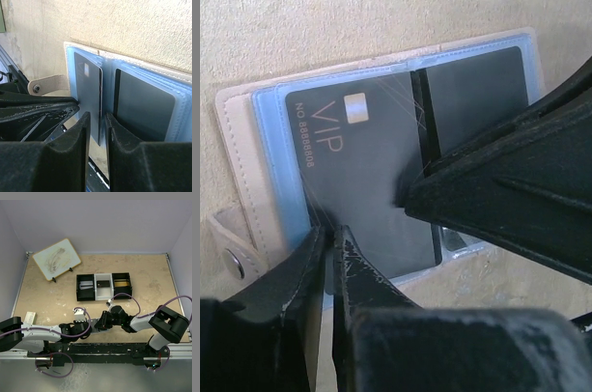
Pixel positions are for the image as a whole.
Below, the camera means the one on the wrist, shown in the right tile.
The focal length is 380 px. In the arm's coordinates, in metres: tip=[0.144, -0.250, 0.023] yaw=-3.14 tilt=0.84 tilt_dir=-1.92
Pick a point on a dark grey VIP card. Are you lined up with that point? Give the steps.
Dark grey VIP card: pixel (356, 168)
Going straight down, the gripper lands at: (321, 228)
Offset right in the picture ≈ 0.014 m
Offset up in the picture ≈ 0.025 m
Picture right, in the arm's axes = (cos(yaw), sin(yaw)) = (cos(-3.14), sin(-3.14)) = (-1.000, -0.002)
Picture up, in the arm's axes = (-sin(yaw), cos(yaw)) = (0.002, -1.000)
Move = offset right · picture right + offset up · picture up = 0.014 · (-1.000, -0.002) + 0.025 · (0.002, -1.000) = (-0.014, -0.025) m
Target = tip + move = (0.144, -0.250) + (-0.014, -0.025) = (0.130, -0.275) m
Distance to move = √((-0.014)² + (-0.025)²) = 0.029 m
Lined up (within 0.02 m)? 0.029 ≥ 0.02, so no
